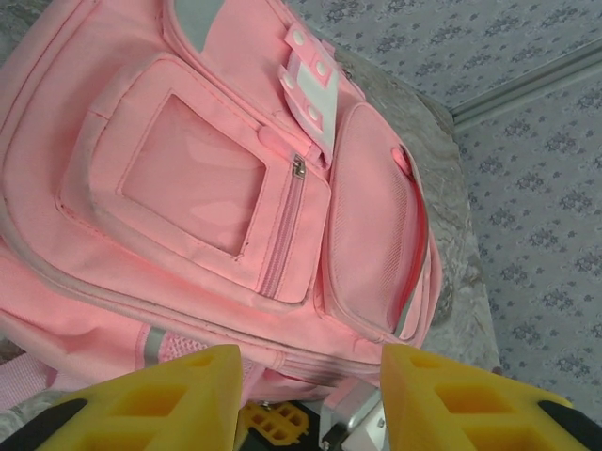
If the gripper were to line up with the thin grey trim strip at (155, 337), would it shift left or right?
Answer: Left!
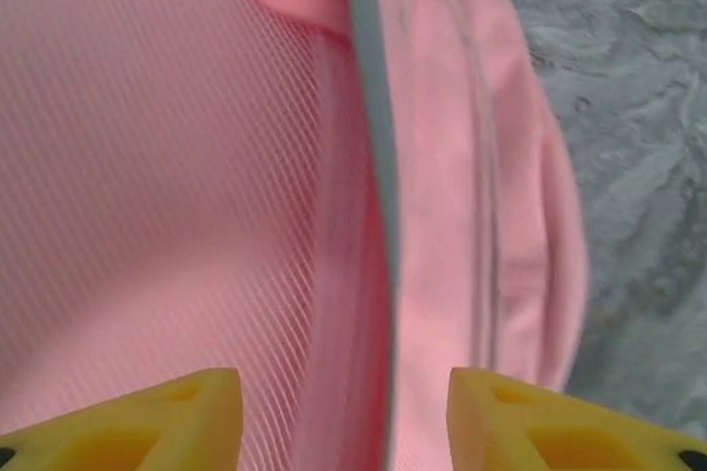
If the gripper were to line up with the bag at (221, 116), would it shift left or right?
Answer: Left!
